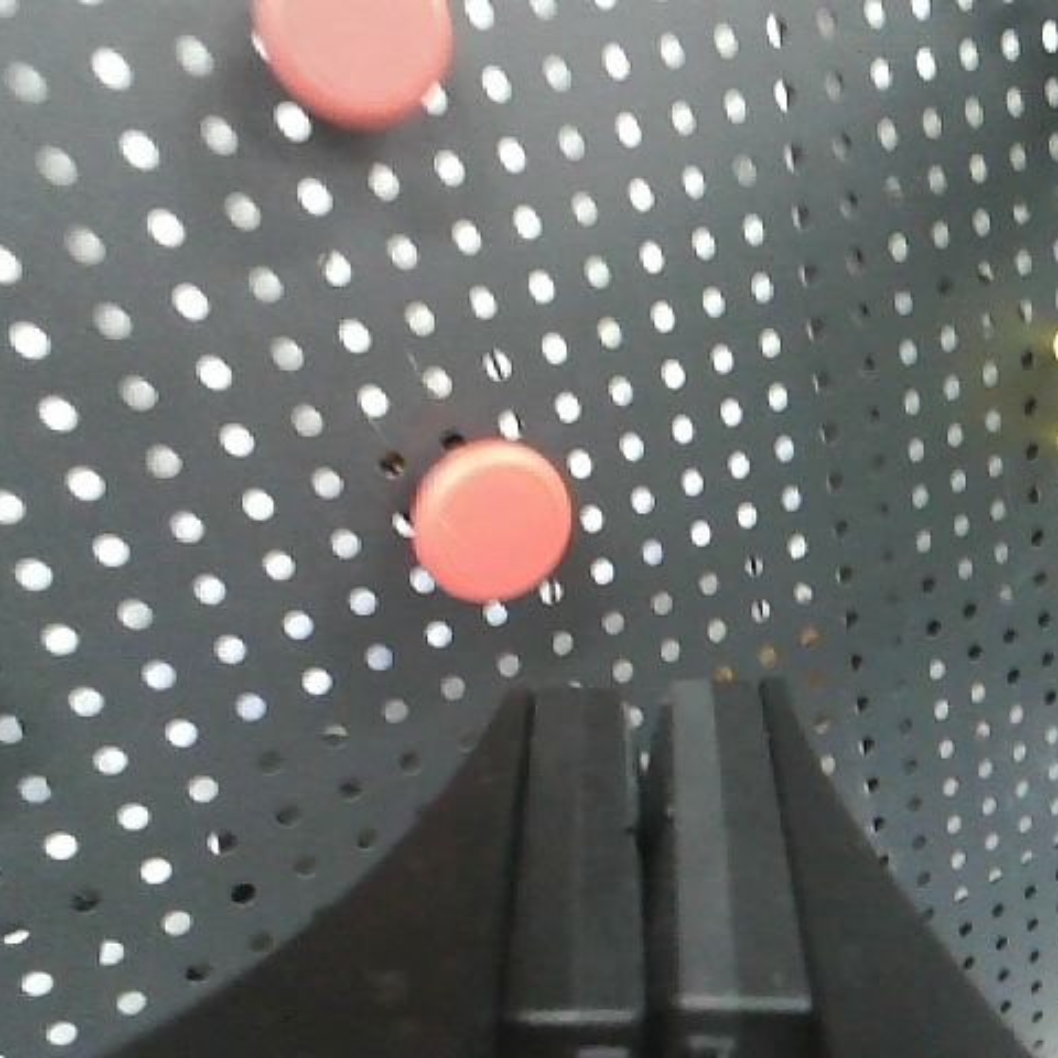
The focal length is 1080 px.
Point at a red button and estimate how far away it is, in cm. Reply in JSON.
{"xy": [355, 60], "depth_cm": 21.4}
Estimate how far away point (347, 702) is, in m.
0.27
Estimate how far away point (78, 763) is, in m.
0.25
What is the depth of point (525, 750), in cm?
9.8
